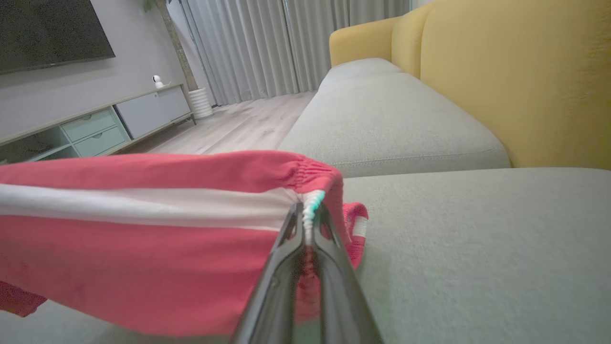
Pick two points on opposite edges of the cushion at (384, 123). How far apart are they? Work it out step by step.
Real size ≈ 50.7 cm
Edges: (291, 129), (473, 118)
Apparent size = sqrt((473 - 291)^2 + (129 - 118)^2) = 182 px
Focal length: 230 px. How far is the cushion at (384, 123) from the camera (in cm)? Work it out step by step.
Distance = focal length * real size / apparent size = 230 * 50.7 / 182 = 64.1 cm
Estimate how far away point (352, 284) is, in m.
0.06
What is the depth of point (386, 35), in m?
2.25
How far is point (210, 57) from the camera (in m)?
3.60
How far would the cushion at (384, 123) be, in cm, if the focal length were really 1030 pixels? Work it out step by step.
Distance = focal length * real size / apparent size = 1030 * 50.7 / 182 = 286.9 cm
